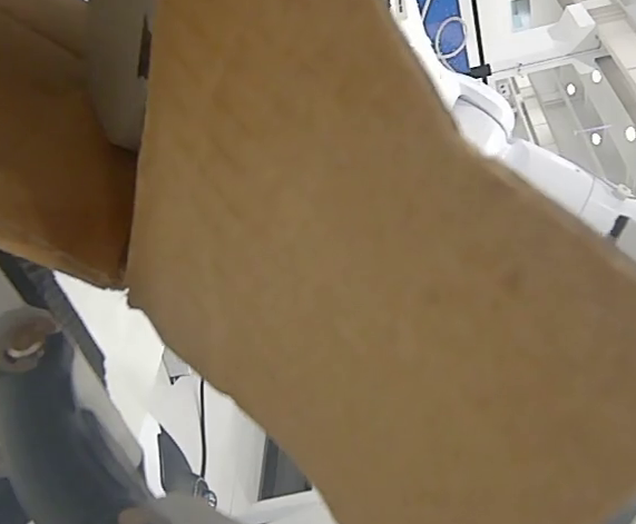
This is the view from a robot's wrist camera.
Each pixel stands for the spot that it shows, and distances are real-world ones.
Straight-line distance, pixel column 607, row 5 to pixel column 581, row 127: 1.405 m.
The segment joining pixel column 39, row 250 and pixel column 516, row 16 has a length of 6.883 m.
Pixel column 39, row 250 appears at a camera distance of 0.088 m.
From the lens, pixel column 516, row 16 is about 5.869 m away.
The actual distance between pixel column 139, row 512 and pixel column 155, row 454 is close to 0.884 m.
Measured from the camera, pixel column 581, row 127 is 5.698 m away.
The scene depth at pixel column 155, row 454 is 0.874 m.
